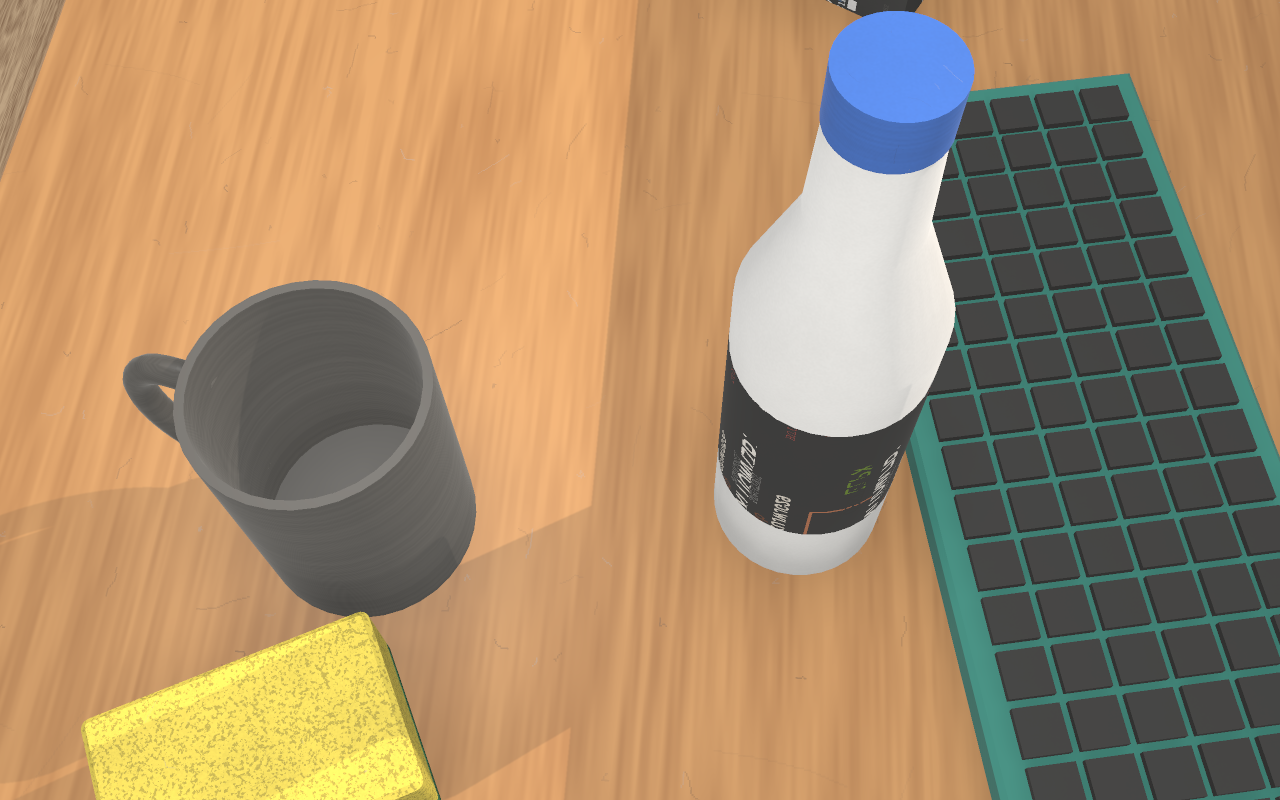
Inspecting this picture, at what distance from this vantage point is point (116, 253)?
0.524m

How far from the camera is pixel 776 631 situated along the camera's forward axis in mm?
448

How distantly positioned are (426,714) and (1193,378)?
0.301m

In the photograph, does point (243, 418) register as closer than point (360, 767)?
No

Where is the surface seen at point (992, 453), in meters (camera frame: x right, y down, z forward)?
(0.127, 0.019, 0.462)

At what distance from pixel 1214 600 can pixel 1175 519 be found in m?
0.031

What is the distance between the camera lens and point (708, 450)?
48.0cm

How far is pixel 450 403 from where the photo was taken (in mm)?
490

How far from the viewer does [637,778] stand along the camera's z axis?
0.426 metres

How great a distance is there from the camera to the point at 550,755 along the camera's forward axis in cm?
43.0

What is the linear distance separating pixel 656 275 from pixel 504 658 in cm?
16.5

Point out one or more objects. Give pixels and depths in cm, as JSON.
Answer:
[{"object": "bottle", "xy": [843, 304], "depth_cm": 31.3}]

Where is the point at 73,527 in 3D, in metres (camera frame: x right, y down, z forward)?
(-0.207, 0.047, 0.469)

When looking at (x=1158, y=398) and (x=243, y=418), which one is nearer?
(x=243, y=418)

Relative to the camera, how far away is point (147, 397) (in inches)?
16.66

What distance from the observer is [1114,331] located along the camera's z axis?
484 millimetres

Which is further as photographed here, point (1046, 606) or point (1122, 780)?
point (1046, 606)

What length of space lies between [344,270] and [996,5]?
1.024 ft
